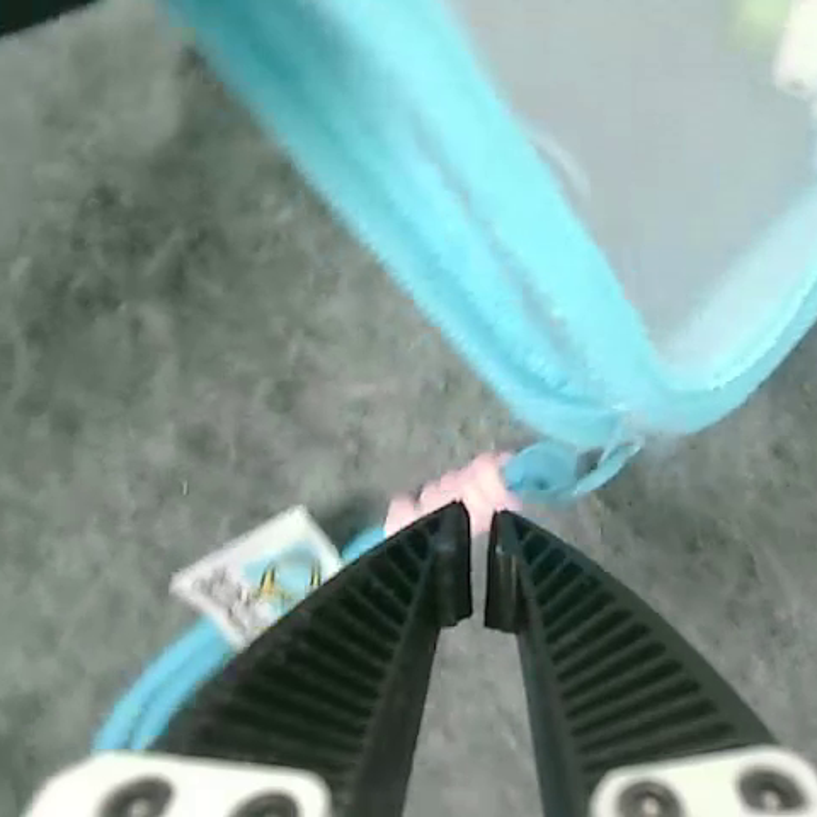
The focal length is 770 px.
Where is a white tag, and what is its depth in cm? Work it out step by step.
Position in the image: (244, 586)
Edges: (205, 613), (317, 526)
Apparent size = √((317 − 205)² + (613 − 526)²) = 142 px
Real size ≈ 3.3 cm
Depth = focal length × real size / apparent size = 770 × 3.3 / 142 = 17.9 cm
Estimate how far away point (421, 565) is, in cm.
11.5
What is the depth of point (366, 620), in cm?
10.2
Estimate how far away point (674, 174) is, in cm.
19.4
